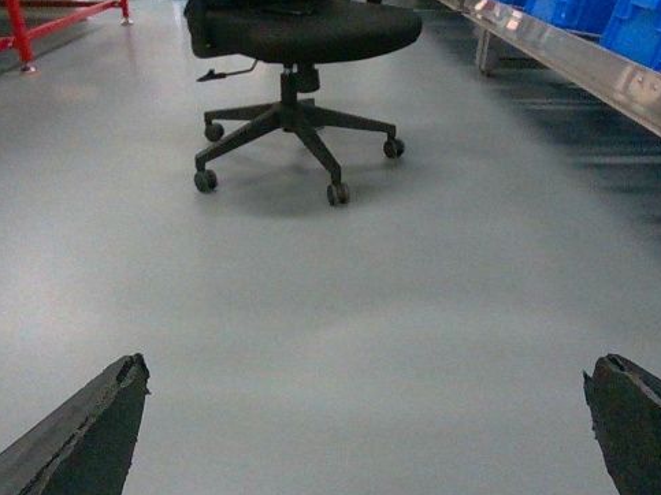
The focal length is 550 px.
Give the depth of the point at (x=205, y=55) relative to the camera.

1.39 m.

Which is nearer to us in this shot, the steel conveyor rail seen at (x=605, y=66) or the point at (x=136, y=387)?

The point at (x=136, y=387).

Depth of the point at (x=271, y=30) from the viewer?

1.21 m.

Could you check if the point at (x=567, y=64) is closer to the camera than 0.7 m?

No.

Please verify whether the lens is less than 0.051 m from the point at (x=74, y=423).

No.

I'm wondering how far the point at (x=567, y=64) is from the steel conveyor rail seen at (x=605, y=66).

0.20 m.

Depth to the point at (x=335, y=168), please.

1.44 m.

